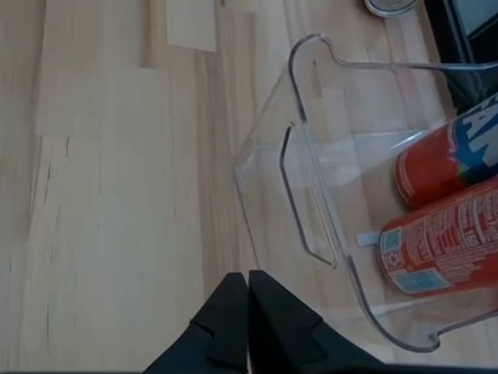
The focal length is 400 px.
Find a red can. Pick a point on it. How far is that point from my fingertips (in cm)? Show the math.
Where the fingertips would meet: pixel (236, 288), depth ≈ 10.9 cm
Red can: pixel (494, 237), depth ≈ 21.6 cm
Forward = object depth - fingertip depth = 21.6 - 10.9 = 10.7 cm
Right of the fingertips ≈ 15.3 cm
Down from the fingertips ≈ -1.0 cm
Distance = √(forward² + right² + down²) = √(10.7² + 15.3² + (-1.0)²) = 18.7 cm
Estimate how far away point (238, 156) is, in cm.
30.7
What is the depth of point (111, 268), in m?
0.25
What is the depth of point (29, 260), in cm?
24.2
